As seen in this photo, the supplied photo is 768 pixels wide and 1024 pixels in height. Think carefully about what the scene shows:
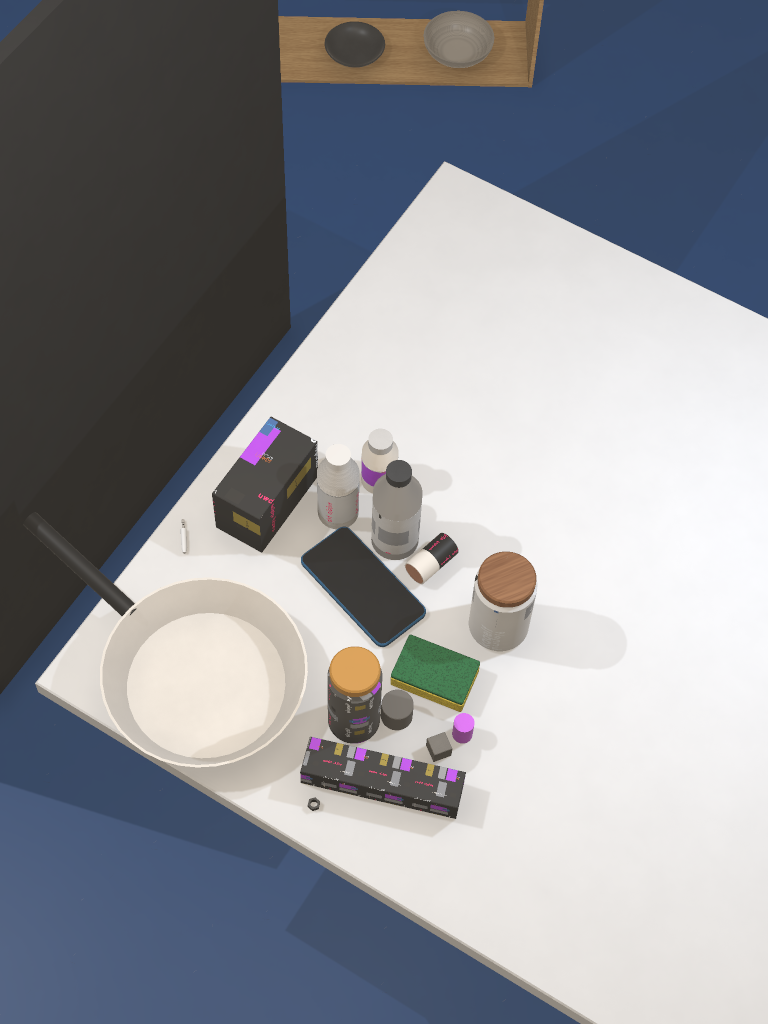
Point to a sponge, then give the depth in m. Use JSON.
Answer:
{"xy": [435, 673], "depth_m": 2.048}

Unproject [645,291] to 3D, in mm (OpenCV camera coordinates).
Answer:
(353, -297, 2362)

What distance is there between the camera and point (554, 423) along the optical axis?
2.25 metres

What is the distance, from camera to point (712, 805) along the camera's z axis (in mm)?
2005

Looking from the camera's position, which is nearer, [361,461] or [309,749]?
[309,749]

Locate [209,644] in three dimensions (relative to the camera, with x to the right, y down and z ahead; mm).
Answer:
(-208, 158, 2085)

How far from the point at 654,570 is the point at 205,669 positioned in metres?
0.56

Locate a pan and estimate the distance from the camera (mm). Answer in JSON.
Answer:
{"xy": [194, 664], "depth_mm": 2072}

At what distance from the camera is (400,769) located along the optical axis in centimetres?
197.8

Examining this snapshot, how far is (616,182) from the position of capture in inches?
128.60

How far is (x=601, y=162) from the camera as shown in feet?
10.79

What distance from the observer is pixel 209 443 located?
296.6 centimetres

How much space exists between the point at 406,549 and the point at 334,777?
312 mm

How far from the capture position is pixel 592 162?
3289mm

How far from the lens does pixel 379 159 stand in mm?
3280

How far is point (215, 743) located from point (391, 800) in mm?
215

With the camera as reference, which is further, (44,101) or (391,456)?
(391,456)

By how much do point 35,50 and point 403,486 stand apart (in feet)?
2.09

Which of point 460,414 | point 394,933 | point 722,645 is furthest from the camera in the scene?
point 394,933
